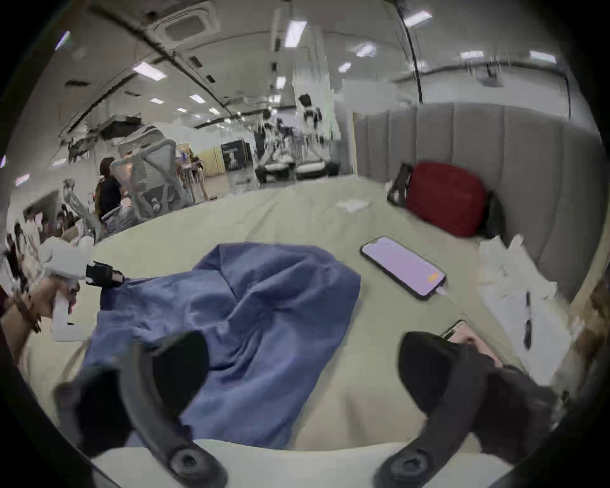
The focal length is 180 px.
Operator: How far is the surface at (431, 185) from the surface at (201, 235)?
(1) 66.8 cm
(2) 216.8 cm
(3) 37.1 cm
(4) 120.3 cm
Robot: (1) 66.8 cm
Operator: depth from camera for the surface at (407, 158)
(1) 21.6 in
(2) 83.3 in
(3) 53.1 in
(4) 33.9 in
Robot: (1) 21.6 in
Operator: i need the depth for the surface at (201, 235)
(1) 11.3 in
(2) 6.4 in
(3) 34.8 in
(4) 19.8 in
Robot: (4) 19.8 in
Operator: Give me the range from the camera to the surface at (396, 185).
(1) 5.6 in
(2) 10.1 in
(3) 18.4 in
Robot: (3) 18.4 in
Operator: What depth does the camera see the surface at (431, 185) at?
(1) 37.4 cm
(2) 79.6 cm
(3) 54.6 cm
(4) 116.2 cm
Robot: (1) 37.4 cm
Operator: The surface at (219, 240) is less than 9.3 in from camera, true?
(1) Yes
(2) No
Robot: (2) No
